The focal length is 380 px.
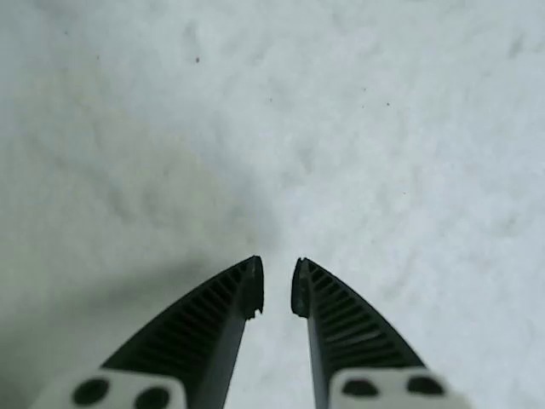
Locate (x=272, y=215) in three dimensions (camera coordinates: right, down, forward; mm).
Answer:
(-4, 4, 155)

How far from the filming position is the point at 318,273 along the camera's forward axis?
0.389 feet

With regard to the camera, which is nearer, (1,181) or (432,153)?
(1,181)

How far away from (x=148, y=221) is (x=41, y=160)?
0.129 ft

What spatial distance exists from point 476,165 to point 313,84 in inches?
3.71

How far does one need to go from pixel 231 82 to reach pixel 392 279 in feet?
0.36

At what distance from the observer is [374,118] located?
0.17m

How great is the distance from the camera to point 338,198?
16.6 cm

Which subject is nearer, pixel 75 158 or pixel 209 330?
pixel 209 330

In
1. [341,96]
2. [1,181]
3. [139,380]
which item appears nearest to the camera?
[139,380]

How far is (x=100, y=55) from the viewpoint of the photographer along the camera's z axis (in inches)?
5.31

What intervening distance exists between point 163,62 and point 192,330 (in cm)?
9.8

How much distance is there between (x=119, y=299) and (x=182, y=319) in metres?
0.05

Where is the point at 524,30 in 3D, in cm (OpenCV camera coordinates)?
(13.0, -9.3, 20.4)

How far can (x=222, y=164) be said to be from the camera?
149 millimetres

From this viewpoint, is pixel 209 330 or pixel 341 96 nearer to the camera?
pixel 209 330

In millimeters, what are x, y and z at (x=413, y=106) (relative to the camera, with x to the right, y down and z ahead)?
(61, -45, 179)

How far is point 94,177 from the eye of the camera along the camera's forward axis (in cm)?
13.3

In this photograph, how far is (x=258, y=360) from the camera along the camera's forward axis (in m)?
0.15

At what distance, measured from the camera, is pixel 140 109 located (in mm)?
139

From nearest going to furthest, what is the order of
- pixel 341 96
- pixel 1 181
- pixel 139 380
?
pixel 139 380 → pixel 1 181 → pixel 341 96

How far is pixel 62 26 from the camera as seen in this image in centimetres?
13.1

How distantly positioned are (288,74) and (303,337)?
0.11 meters
